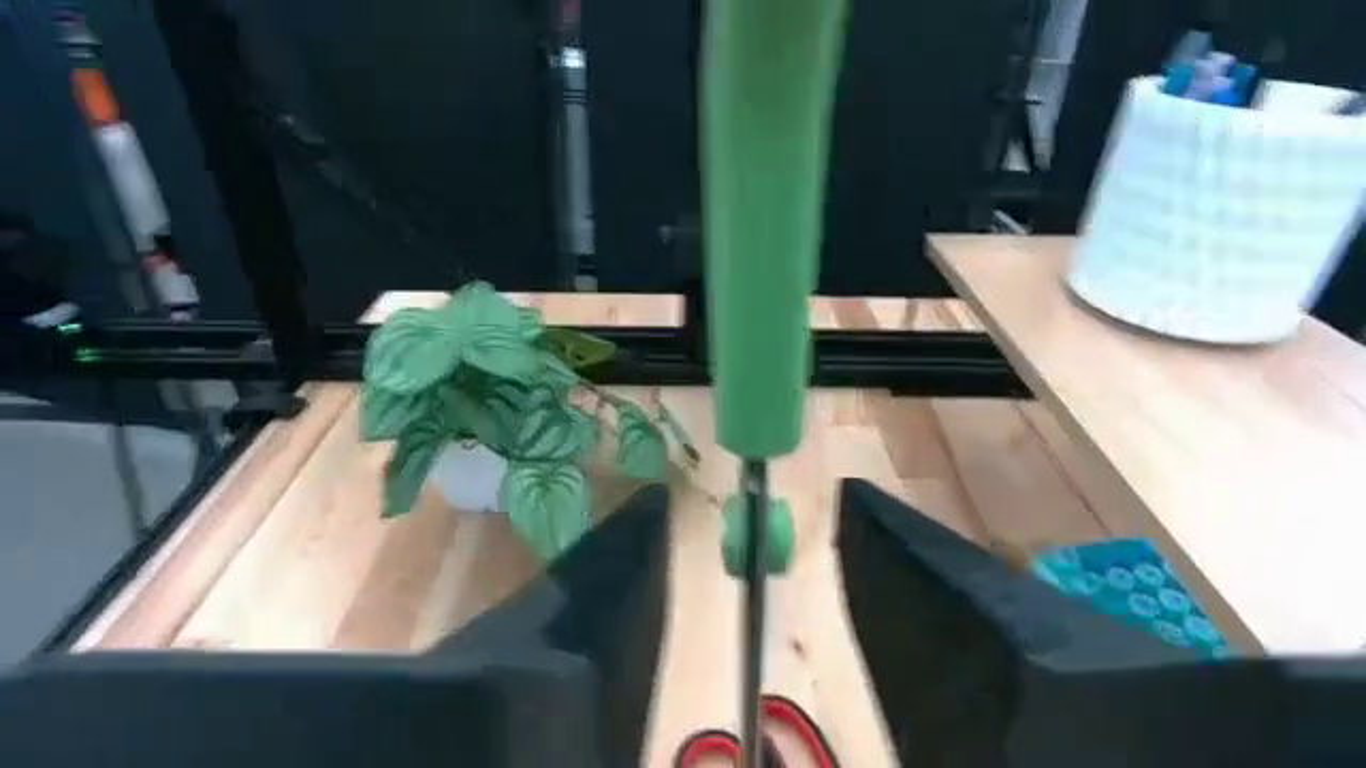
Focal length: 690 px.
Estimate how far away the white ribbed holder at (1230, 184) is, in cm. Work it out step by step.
True size ≈ 12.1 cm
Edges: (1188, 338), (1252, 110)
Apparent size = √((1252 - 1188)² + (338 - 110)²) = 237 px
Distance from the camera = focal length × true size / apparent size = 690 × 12.1 / 237 = 35.2 cm
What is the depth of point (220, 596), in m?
0.411
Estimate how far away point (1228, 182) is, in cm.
35.2
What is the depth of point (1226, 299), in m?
0.380
